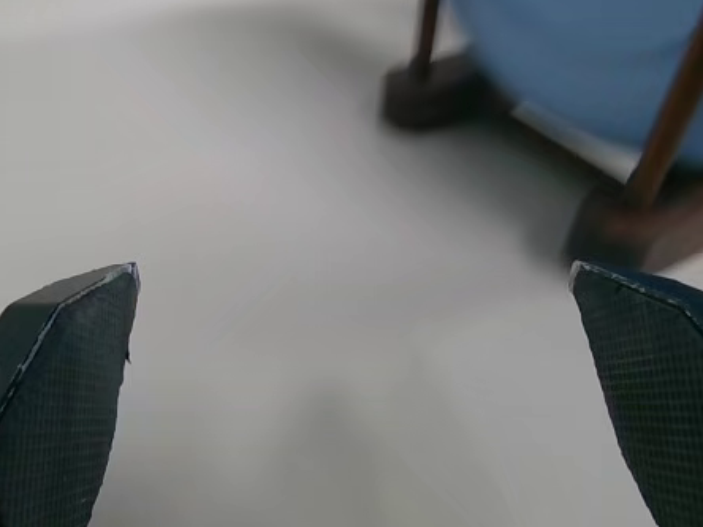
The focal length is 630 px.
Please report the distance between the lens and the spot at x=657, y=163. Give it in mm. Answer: 170 mm
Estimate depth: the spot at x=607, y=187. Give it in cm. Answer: 18.6 cm
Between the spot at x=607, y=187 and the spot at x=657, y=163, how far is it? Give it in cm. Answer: 1.8 cm
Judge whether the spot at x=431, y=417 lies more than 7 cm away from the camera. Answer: yes
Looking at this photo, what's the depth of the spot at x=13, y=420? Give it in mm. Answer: 61 mm
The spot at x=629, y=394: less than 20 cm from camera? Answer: yes
